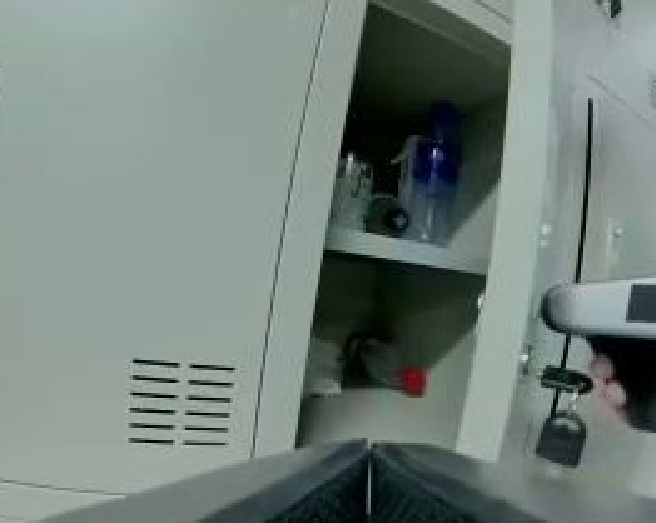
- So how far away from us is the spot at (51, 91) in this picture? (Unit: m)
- 0.201 m.
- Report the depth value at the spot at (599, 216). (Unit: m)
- 0.368 m.
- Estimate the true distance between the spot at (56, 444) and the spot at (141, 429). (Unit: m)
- 0.059 m.
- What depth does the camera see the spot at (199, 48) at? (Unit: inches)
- 9.1 in.
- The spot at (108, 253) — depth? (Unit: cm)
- 22.0 cm.
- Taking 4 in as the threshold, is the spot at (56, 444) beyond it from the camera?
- Yes.
